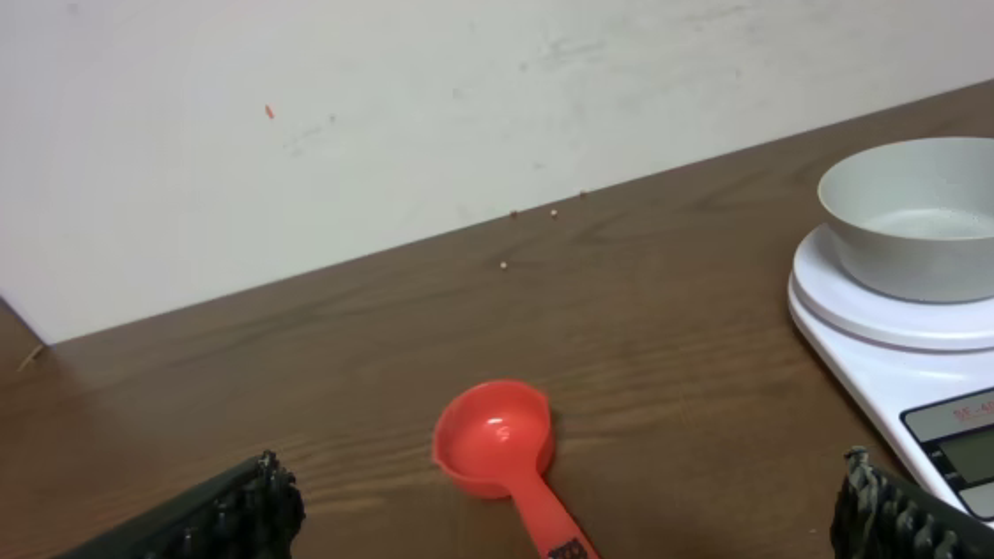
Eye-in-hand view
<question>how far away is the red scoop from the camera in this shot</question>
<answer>The depth at the red scoop is 12.7 inches.</answer>
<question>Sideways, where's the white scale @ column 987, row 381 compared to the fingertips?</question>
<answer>Measured left/right from the fingertips, the white scale sits 7.6 inches to the right.</answer>
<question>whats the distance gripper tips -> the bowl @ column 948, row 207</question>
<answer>The distance from the fingertips to the bowl is 13.8 inches.</answer>
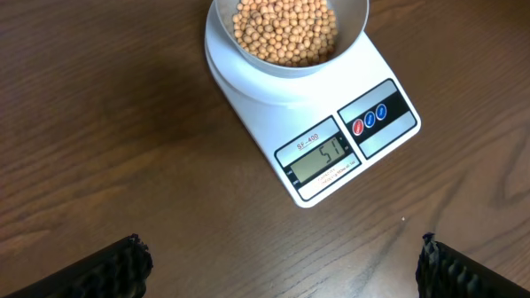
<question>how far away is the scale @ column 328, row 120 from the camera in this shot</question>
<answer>The depth at the scale is 10.7 inches.</answer>
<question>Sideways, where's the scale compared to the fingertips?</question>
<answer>Measured left/right from the fingertips, the scale sits 1.6 inches to the right.</answer>
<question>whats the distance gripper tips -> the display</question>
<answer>The distance from the fingertips to the display is 7.3 inches.</answer>
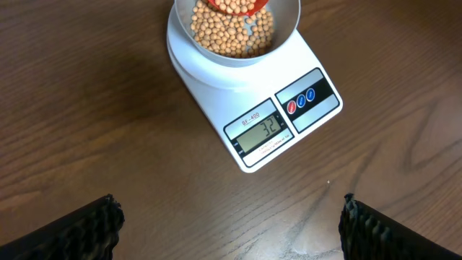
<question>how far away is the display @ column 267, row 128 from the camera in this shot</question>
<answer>The depth at the display @ column 267, row 128 is 10.7 inches.</answer>
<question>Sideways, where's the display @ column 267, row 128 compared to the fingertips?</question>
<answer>Measured left/right from the fingertips, the display @ column 267, row 128 sits 1.6 inches to the right.</answer>
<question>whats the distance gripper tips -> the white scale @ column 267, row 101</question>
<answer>The distance from the fingertips to the white scale is 7.7 inches.</answer>
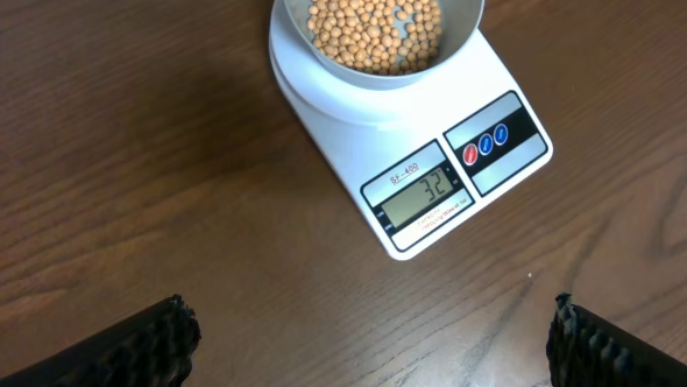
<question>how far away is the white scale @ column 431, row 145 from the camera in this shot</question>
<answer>The depth at the white scale is 10.7 inches.</answer>
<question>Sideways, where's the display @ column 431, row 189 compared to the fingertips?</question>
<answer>Measured left/right from the fingertips, the display @ column 431, row 189 sits 1.6 inches to the right.</answer>
